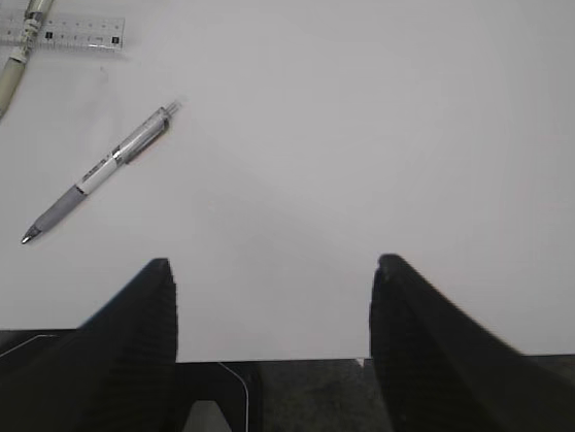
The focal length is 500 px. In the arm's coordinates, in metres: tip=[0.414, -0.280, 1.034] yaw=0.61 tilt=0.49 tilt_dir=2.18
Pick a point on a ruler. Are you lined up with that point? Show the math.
Ruler: pixel (64, 32)
Where the gripper would land: (264, 221)
Offset right in the image: about -0.151 m
Offset up in the image: about 0.143 m
Image right, in the arm's axes = (cos(yaw), sin(yaw)) = (cos(0.61), sin(0.61)) = (0.820, 0.573)
Image up, in the arm's axes = (-sin(yaw), cos(yaw)) = (-0.573, 0.820)
Move = offset right * image right + offset up * image up = -0.151 * (0.820, 0.573) + 0.143 * (-0.573, 0.820) = (-0.206, 0.031) m
Target = tip + move = (0.414, -0.280) + (-0.206, 0.031) = (0.208, -0.249) m
Distance to move = sqrt((-0.206)^2 + 0.031^2) = 0.208 m
Lined up (within 0.02 m)? 0.208 >= 0.02, so no
